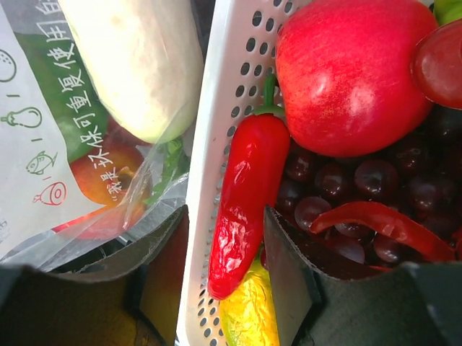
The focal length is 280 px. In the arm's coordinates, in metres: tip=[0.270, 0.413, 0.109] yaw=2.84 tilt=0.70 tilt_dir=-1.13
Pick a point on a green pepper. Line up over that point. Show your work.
Green pepper: at (445, 12)
Spot straight below the gripper: (234, 206)
Gap right in the image ≈ 0.079 m
Gap up in the image ≈ 0.092 m
Image right, in the arm's axes = (cos(yaw), sin(yaw)) = (cos(2.84), sin(2.84)) = (-0.955, 0.297)
Image up, in the arm's axes = (-sin(yaw), cos(yaw)) = (-0.297, -0.955)
Move = gap right × image right + gap up × image up = 0.079 × (-0.955, 0.297) + 0.092 × (-0.297, -0.955) = (-0.103, -0.064) m
New position = tip + move = (0.270, 0.413) + (-0.103, -0.064) = (0.167, 0.349) m
Length of the move = √((-0.103)² + (-0.064)²) = 0.121 m
Lined up before the move (within 0.02 m)? 0.121 ≥ 0.02, so no
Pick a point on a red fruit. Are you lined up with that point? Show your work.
Red fruit: at (354, 100)
Spot straight below the gripper: (234, 206)
Gap right in the image ≈ 0.053 m
Gap up in the image ≈ 0.059 m
Image right, in the arm's axes = (cos(yaw), sin(yaw)) = (cos(2.84), sin(2.84)) = (-0.955, 0.297)
Image up, in the arm's axes = (-sin(yaw), cos(yaw)) = (-0.297, -0.955)
Move = gap right × image right + gap up × image up = 0.053 × (-0.955, 0.297) + 0.059 × (-0.297, -0.955) = (-0.068, -0.041) m
New position = tip + move = (0.270, 0.413) + (-0.068, -0.041) = (0.202, 0.372) m
Length of the move = √((-0.068)² + (-0.041)²) = 0.079 m
Lined up (within 0.02 m)? 0.079 ≥ 0.02, so no
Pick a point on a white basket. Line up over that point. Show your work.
White basket: at (244, 24)
Spot straight below the gripper: (234, 206)
Gap right in the image ≈ 0.003 m
Gap up in the image ≈ 0.090 m
Image right, in the arm's axes = (cos(yaw), sin(yaw)) = (cos(2.84), sin(2.84)) = (-0.955, 0.297)
Image up, in the arm's axes = (-sin(yaw), cos(yaw)) = (-0.297, -0.955)
Move = gap right × image right + gap up × image up = 0.003 × (-0.955, 0.297) + 0.090 × (-0.297, -0.955) = (-0.030, -0.085) m
New position = tip + move = (0.270, 0.413) + (-0.030, -0.085) = (0.240, 0.328) m
Length of the move = √((-0.030)² + (-0.085)²) = 0.090 m
Lined up before the move (within 0.02 m)? 0.090 ≥ 0.02, so no
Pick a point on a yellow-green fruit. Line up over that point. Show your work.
Yellow-green fruit: at (247, 316)
Spot straight below the gripper: (234, 206)
Gap right in the image ≈ 0.000 m
Gap up in the image ≈ -0.102 m
Image right, in the arm's axes = (cos(yaw), sin(yaw)) = (cos(2.84), sin(2.84)) = (-0.955, 0.297)
Image up, in the arm's axes = (-sin(yaw), cos(yaw)) = (-0.297, -0.955)
Move = gap right × image right + gap up × image up = 0.000 × (-0.955, 0.297) + (-0.102) × (-0.297, -0.955) = (0.030, 0.097) m
New position = tip + move = (0.270, 0.413) + (0.030, 0.097) = (0.300, 0.510) m
Length of the move = √(0.030² + 0.097²) = 0.102 m
Lined up before the move (within 0.02 m)? 0.102 ≥ 0.02, so no
